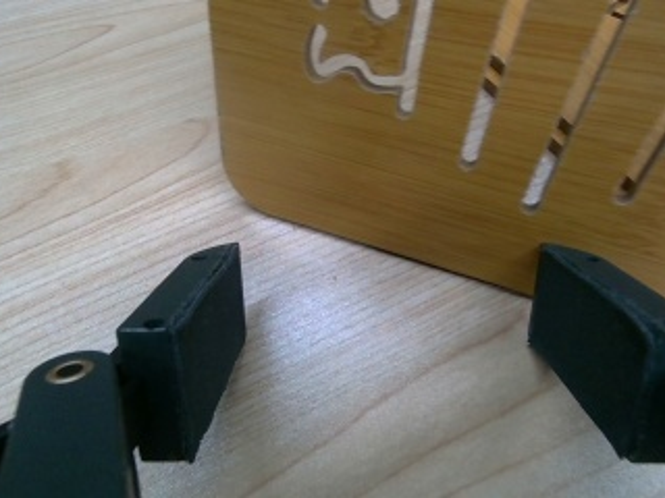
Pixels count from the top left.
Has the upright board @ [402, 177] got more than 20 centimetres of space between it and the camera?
no
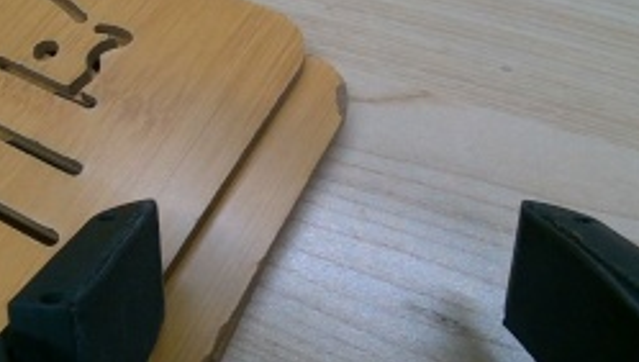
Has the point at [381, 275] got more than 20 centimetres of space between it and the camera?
no
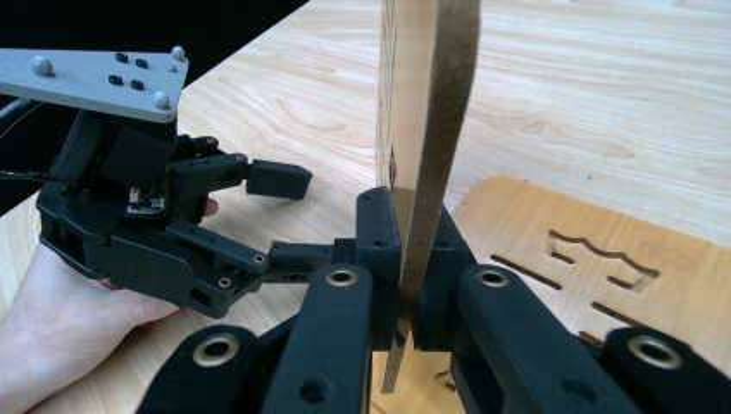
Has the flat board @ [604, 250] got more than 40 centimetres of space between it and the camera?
no
